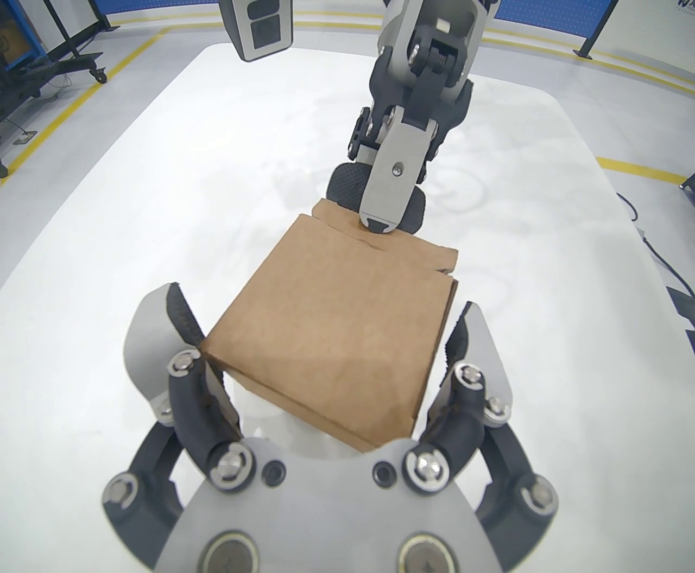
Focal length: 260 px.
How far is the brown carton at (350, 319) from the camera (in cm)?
10.7
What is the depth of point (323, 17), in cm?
213.8
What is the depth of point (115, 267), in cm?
20.3
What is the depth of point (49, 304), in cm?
18.4
